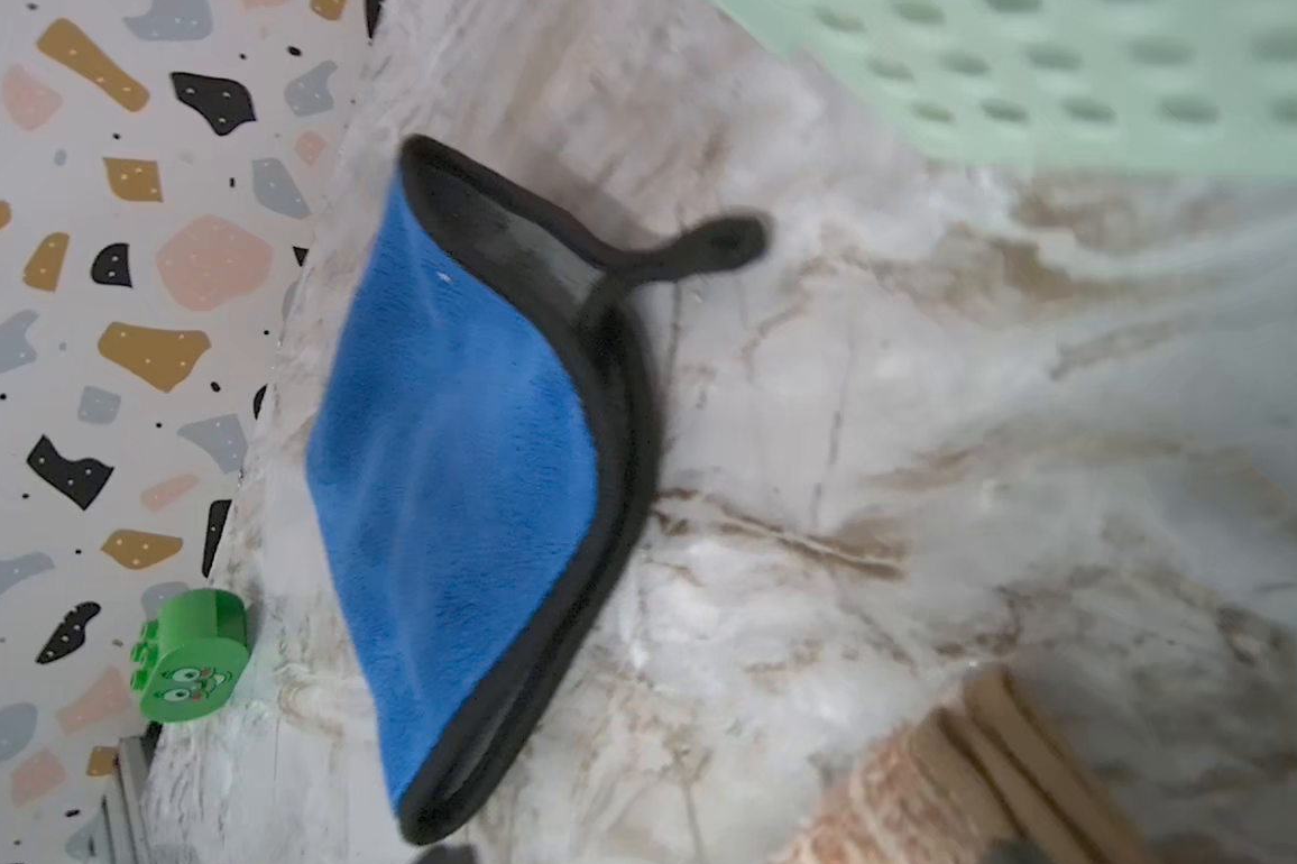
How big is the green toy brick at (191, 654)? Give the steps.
Actual size ≈ 6.6 cm
Opposite edges: (191, 590), (191, 720)
Apparent size = 720 − 590 = 130 px
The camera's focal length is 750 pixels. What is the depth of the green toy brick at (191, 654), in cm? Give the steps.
Depth = focal length × actual size / apparent size = 750 × 6.6 / 130 = 38.1 cm
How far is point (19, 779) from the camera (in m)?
0.489
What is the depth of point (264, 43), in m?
0.471
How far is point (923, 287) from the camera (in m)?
0.163
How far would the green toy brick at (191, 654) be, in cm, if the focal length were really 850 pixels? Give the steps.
Depth = focal length × actual size / apparent size = 850 × 6.6 / 130 = 43.2 cm
